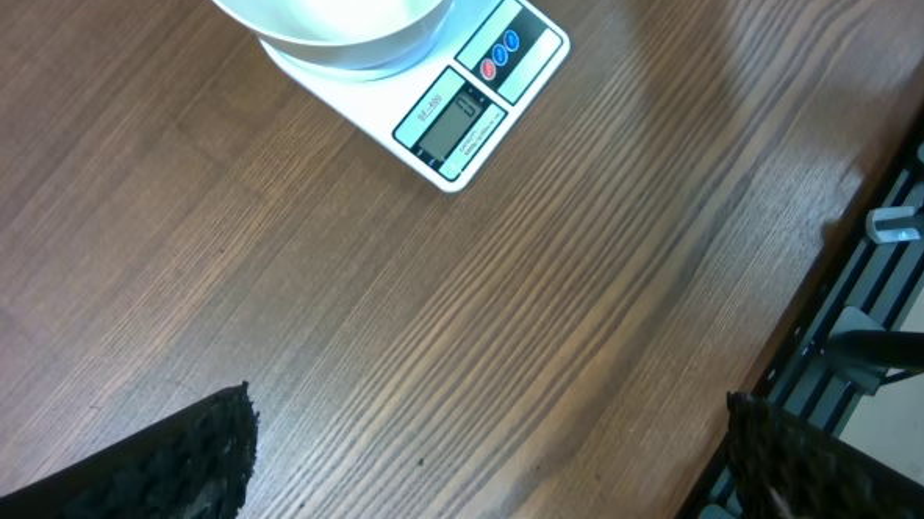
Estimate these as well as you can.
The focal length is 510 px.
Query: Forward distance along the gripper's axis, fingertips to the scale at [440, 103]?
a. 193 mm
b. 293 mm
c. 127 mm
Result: b.
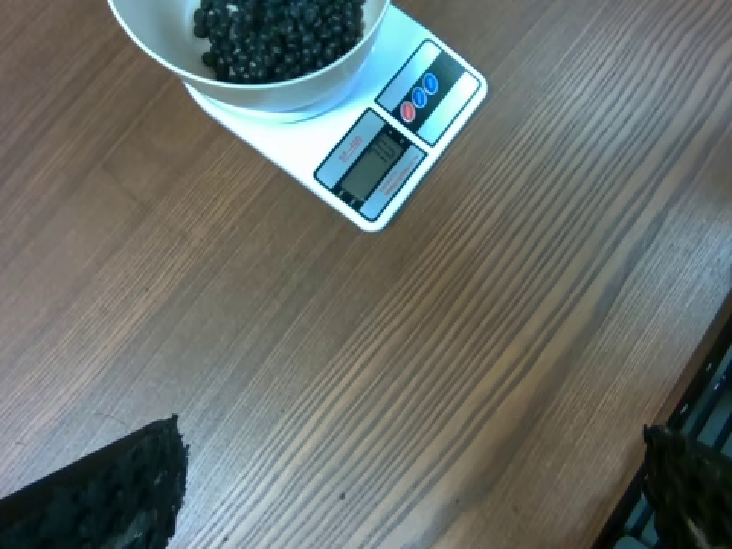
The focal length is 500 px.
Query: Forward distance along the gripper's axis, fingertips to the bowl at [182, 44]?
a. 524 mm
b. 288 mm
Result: b.
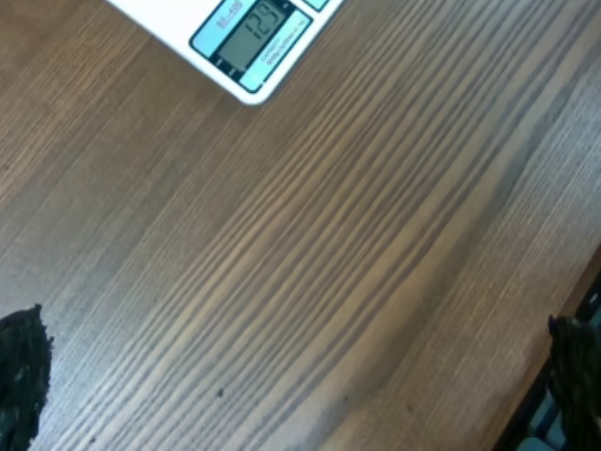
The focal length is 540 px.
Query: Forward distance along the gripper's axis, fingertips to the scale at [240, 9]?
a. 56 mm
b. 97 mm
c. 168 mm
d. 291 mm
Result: d.
